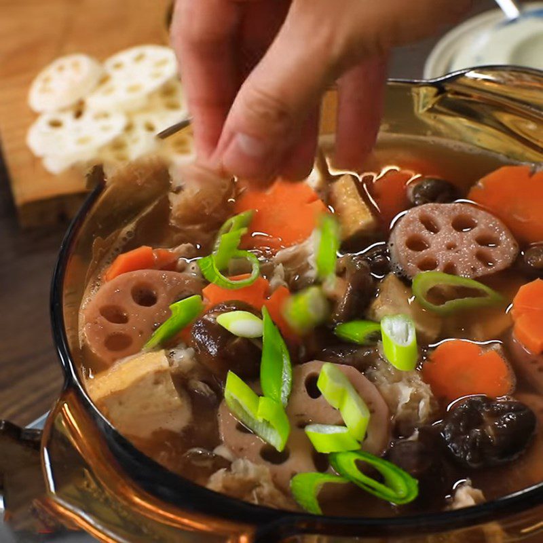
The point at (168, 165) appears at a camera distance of 0.510 m.
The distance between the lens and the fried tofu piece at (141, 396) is 0.420 m.
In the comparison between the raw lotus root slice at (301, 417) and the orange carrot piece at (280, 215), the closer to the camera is the raw lotus root slice.
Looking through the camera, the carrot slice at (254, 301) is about 0.452 m away.
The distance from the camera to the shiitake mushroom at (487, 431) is 0.406 m.
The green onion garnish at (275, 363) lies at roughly 0.419 m from the camera.
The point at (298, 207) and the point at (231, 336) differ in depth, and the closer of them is the point at (231, 336).
